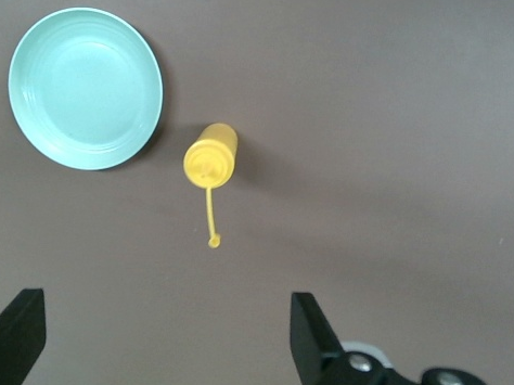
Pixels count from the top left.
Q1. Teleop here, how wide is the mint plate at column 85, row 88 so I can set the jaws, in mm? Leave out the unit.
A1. 199

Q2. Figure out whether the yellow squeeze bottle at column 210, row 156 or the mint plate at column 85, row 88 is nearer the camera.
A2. yellow squeeze bottle

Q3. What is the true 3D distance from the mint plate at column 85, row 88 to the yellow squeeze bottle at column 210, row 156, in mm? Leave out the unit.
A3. 230

